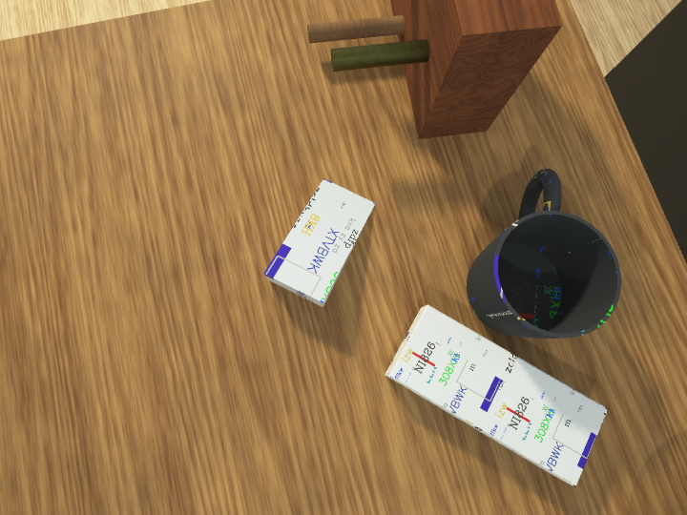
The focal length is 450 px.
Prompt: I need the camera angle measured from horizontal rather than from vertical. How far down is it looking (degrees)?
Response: 77 deg.

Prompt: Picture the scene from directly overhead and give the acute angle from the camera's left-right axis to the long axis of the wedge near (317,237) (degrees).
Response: 64 deg.

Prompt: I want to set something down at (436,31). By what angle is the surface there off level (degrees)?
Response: 90 deg.

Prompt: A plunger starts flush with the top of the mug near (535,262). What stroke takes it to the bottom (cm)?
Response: 5.3 cm.

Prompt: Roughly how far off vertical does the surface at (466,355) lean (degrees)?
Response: 90 deg.

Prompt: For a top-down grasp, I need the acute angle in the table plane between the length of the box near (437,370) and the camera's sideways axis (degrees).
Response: 30 deg.

